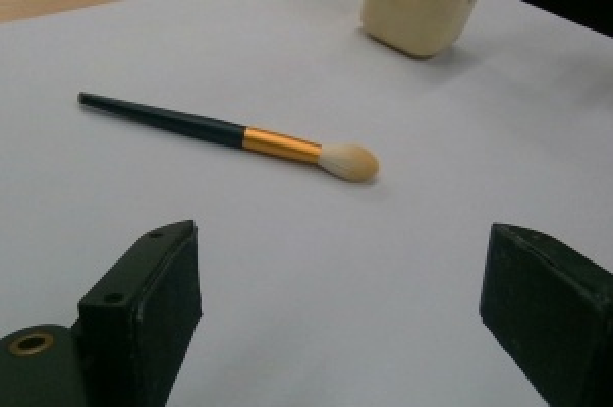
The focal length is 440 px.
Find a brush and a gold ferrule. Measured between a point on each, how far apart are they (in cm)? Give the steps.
Brush: pixel (347, 159), depth ≈ 25.7 cm
Gold ferrule: pixel (263, 141), depth ≈ 26.1 cm
Gap across the image ≈ 5.0 cm
Depth gap = 26.1 - 25.7 = 0.4 cm
Distance = sqrt(gap across the image^2 + depth gap^2) = sqrt(5.0^2 + 0.4^2) = 5.0 cm
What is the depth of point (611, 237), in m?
0.279
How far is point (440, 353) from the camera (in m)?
0.198
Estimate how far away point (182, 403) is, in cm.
16.2
